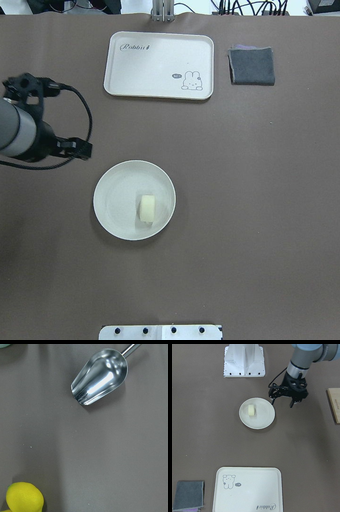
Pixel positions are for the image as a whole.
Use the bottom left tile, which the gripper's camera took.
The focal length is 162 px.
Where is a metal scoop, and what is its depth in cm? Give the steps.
Position in the image: (99, 375)
Opposite edges: (94, 354), (119, 385)
Span in pixels = √((119 - 94)² + (385 - 354)²) = 40 px
True span ≈ 9.6 cm
Distance = focal length × true span / span in pixels = 162 × 9.6 / 40 = 38.9 cm
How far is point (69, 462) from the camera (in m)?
0.396
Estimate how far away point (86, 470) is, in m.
0.394
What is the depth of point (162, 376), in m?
0.413
